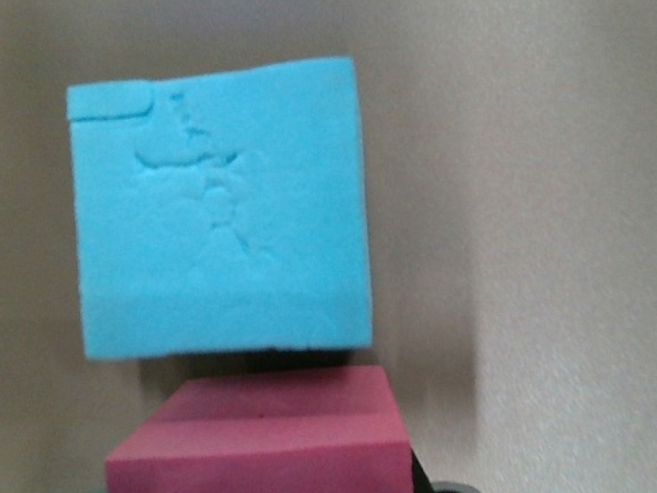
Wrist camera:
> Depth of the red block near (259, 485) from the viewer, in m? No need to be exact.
~0.10 m.
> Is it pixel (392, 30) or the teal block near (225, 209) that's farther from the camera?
Pixel (392, 30).
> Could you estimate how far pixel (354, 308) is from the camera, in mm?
~104 mm.
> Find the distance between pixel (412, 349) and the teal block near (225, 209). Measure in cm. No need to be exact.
~8 cm.
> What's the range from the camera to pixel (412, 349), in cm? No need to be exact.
~16 cm.
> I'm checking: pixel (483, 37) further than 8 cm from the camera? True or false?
True.
